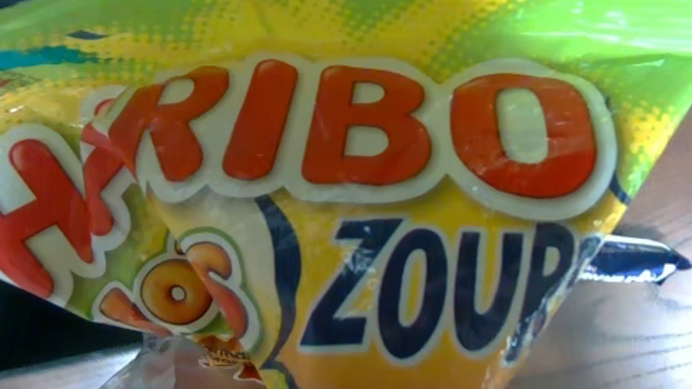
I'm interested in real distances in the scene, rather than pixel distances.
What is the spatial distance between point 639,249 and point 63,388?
417mm

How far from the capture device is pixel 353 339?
0.217 feet

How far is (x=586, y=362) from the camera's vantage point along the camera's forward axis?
1.234 feet

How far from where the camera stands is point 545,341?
365 mm

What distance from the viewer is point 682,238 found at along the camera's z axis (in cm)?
39.8

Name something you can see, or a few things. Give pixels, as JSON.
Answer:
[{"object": "green-yellow plastic sweet bag", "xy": [358, 199]}]

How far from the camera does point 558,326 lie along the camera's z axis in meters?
0.367

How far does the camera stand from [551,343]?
1.202 ft

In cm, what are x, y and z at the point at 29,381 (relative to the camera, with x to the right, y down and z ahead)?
(-18.5, 10.9, 27.4)

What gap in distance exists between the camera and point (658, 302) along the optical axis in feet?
1.289

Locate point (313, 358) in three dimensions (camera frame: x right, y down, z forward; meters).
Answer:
(-0.005, 0.023, 0.066)

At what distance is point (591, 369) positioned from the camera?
37.7 cm
